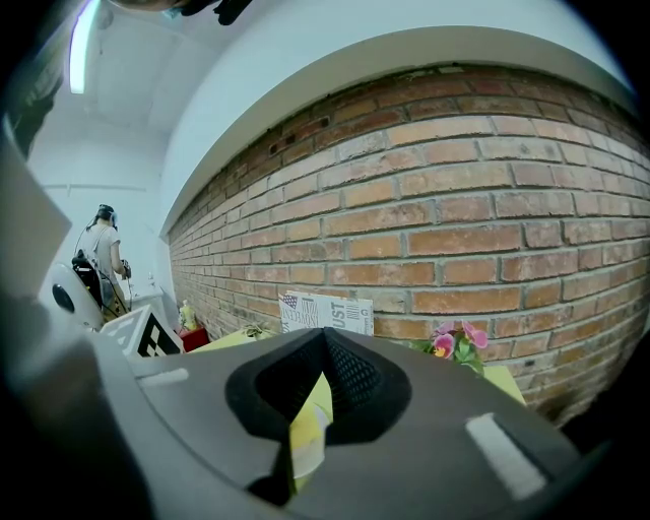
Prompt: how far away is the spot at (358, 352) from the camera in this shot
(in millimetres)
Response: Somewhere near 74 mm.

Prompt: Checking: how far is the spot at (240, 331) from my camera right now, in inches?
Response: 19.5 in from the camera.

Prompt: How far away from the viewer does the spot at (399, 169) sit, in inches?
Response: The spot at (399, 169) sits about 10.5 in away.

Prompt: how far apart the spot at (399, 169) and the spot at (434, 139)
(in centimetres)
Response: Looks like 9.9 cm.

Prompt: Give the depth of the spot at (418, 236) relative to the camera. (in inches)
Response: Close to 10.4 in.

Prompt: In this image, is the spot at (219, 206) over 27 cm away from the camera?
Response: Yep

